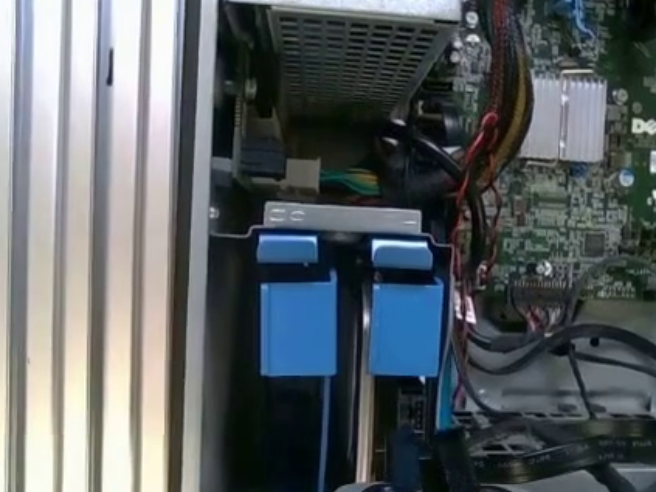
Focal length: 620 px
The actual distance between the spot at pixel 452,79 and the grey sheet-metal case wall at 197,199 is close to 19cm.
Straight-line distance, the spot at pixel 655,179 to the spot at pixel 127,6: 29cm.
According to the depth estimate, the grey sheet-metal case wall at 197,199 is 16cm from the camera.
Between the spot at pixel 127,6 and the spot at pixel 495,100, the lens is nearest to the spot at pixel 495,100.
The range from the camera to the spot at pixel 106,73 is 32cm.
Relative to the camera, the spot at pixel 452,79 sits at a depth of 30cm.
